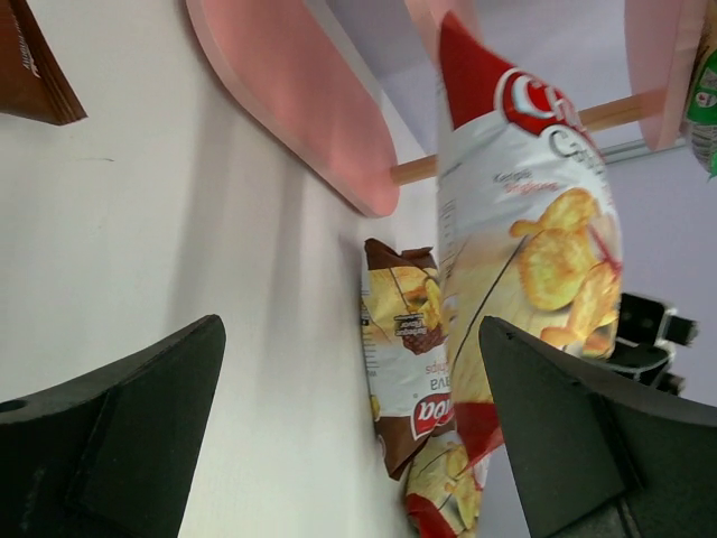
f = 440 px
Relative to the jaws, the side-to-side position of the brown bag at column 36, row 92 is 15.0 centimetres to the left.
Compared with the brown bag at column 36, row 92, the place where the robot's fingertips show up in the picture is lower.
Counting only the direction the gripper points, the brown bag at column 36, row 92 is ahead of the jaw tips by 11.2 centimetres.
